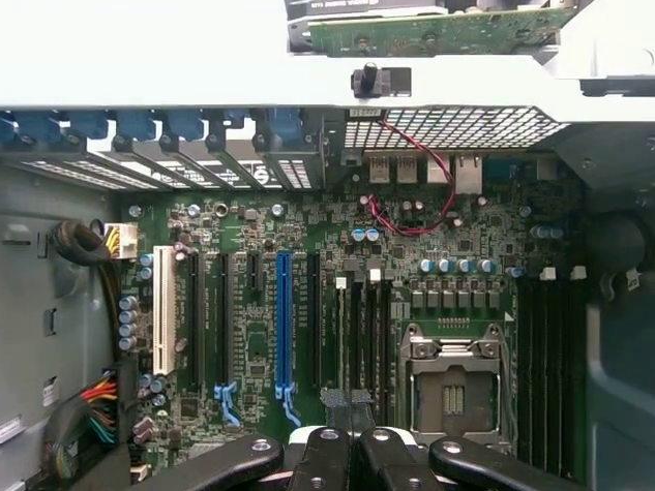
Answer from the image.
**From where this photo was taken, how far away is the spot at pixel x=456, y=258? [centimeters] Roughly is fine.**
28 centimeters

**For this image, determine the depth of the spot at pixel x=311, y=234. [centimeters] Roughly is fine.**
29 centimeters

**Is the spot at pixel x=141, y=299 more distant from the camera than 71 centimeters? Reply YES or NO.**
NO

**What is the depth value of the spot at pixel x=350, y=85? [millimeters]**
134 millimeters

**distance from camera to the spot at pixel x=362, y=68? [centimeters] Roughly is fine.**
13 centimeters

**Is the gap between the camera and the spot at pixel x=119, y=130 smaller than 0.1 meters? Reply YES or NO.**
NO

